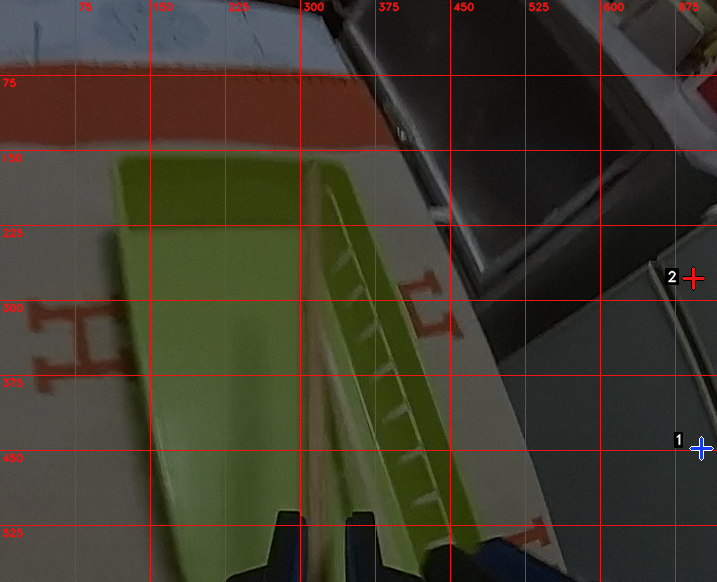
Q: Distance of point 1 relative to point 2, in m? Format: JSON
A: {"answer_m": 0.175}
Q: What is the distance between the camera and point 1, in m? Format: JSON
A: {"answer_m": 0.463}
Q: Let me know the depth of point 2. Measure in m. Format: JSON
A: {"answer_m": 0.485}
